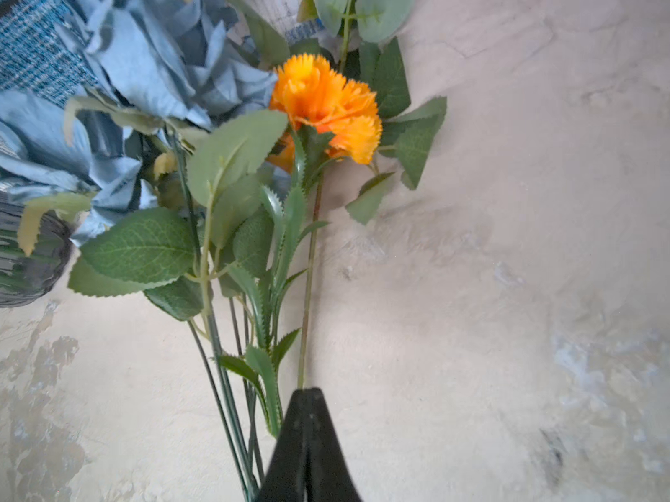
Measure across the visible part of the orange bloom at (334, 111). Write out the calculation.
Physical span ≈ 6.2 cm
Edge pixels: (278, 76), (380, 140)
Span in pixels = √((380 - 278)² + (140 - 76)²) = 120 px
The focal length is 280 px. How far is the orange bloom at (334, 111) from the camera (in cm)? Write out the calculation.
Distance = focal length · physical span / span in pixels = 280 · 6.2 / 120 = 14.5 cm
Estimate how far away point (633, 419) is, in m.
0.122
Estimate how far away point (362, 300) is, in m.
0.175
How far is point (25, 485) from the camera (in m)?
0.238
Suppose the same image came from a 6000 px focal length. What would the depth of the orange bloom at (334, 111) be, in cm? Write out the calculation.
Distance = focal length · physical span / span in pixels = 6000 · 6.2 / 120 = 310.0 cm
